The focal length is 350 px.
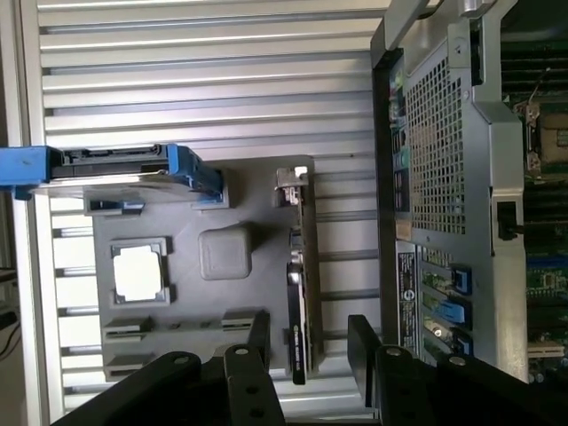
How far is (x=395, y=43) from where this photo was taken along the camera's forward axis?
0.276 metres

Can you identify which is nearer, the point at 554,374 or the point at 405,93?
the point at 405,93

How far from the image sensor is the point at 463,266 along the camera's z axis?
20.6 centimetres

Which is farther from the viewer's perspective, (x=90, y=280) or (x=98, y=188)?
(x=90, y=280)

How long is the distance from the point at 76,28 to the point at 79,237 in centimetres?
20.7

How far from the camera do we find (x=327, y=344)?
348 mm

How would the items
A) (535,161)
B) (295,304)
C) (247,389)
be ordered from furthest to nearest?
(535,161) → (295,304) → (247,389)

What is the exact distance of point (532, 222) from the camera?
0.325 m

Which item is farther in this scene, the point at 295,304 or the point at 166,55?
the point at 166,55

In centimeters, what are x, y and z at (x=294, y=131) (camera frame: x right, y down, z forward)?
(1.1, -8.4, 34.6)

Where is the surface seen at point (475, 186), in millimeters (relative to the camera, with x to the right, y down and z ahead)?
(105, -17, 190)

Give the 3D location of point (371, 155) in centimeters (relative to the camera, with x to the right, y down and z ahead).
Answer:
(8.7, -6.1, 34.6)

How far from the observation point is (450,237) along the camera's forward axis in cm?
22.2

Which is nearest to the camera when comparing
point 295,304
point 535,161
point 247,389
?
point 247,389

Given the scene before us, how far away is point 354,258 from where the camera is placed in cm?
34.8

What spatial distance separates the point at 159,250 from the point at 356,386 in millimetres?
236

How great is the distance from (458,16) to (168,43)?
0.267 meters

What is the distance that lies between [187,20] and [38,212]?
24.2 cm

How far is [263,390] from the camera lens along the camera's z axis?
83 mm

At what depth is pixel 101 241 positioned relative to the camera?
1.107 feet

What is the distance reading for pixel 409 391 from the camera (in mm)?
82

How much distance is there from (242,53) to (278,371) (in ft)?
1.038

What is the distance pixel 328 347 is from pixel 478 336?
180mm
